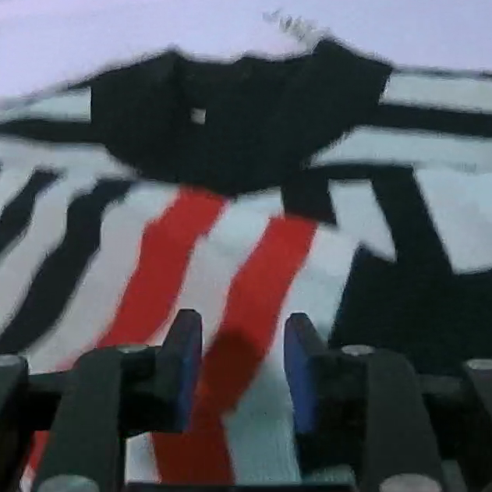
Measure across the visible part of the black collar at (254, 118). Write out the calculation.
Actual size ≈ 13.9 cm
Edge pixels: (93, 130), (372, 111)
Size in pixels = √((372 - 93)² + (130 - 111)²) = 280 px
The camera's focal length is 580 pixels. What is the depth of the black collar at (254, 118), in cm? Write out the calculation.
Depth = focal length · actual size / size in pixels = 580 · 13.9 / 280 = 28.8 cm
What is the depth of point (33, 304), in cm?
20.3
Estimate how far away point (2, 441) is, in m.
0.07
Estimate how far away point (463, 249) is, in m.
0.20
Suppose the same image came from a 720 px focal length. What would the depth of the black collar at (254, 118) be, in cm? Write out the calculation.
Depth = focal length · actual size / size in pixels = 720 · 13.9 / 280 = 35.7 cm
